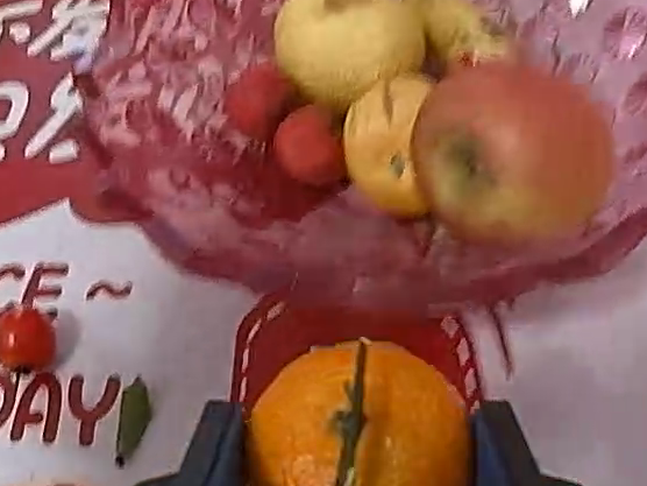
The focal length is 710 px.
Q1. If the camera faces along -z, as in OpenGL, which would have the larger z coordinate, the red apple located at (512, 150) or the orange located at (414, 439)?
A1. the orange

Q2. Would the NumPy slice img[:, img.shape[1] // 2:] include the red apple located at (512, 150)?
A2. yes

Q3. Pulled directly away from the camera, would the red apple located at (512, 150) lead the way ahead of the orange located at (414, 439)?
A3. yes

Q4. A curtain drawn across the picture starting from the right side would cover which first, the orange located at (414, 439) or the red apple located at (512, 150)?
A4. the red apple

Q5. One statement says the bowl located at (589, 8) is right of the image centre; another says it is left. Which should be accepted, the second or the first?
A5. the first

